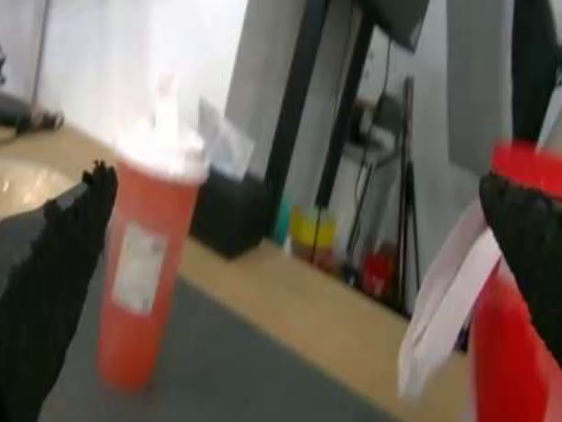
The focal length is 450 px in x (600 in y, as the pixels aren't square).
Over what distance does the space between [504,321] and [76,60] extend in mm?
1007

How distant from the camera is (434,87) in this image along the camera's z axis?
2.582 metres

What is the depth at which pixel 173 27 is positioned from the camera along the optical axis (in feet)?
2.944

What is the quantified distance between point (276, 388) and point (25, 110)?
0.751 m

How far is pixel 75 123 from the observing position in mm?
1026

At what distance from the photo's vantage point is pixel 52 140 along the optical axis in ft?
3.014

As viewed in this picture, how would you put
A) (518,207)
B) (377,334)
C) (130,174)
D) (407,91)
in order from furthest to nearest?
(407,91), (377,334), (130,174), (518,207)

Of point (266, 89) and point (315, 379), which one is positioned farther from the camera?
point (266, 89)

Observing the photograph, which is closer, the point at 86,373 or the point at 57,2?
the point at 86,373

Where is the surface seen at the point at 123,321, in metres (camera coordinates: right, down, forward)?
(-0.143, 0.075, 0.404)

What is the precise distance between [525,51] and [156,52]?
1.227m

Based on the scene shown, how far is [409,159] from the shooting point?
2.550 m

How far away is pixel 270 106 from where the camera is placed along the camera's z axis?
104.9 cm

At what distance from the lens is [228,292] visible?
0.640 metres

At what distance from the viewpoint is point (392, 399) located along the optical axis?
0.564 metres

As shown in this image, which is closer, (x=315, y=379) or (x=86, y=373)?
(x=86, y=373)

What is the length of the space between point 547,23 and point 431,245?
133.0 cm

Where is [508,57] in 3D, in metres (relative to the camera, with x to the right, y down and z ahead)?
(0.726, -0.370, 1.434)

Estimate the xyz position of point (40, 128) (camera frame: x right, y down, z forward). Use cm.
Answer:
(-51.8, -13.3, 93.3)

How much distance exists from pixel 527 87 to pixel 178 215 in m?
1.524

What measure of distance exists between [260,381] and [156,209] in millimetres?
207

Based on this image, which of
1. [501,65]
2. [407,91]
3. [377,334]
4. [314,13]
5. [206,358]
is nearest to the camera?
[206,358]

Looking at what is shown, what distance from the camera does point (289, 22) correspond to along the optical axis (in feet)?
3.292
